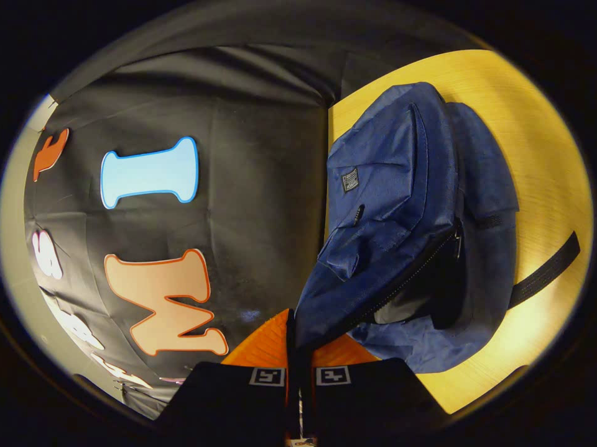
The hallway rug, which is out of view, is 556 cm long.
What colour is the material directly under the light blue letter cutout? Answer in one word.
Black
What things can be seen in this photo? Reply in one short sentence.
There is a blue backpack on a yellow wood-look surface, several letter cutouts on black material, and a gripper with orange parts.
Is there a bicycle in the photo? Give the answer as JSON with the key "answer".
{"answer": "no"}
What is the distance between the point at (140, 177) and the blue schoolbag at (408, 205), measured point to point? No need to be exact.
552 millimeters.
How far does the point at (240, 145) sit from the point at (316, 377)? No need to be exact.
501 millimeters.
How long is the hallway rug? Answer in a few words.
556 cm
Could you estimate how much farther the point at (157, 229) is from the camera than the point at (316, 377)? No need to be exact.
338 millimeters.
Is the blue schoolbag at (408, 205) further back in the scene than the point at (209, 104)?
No.
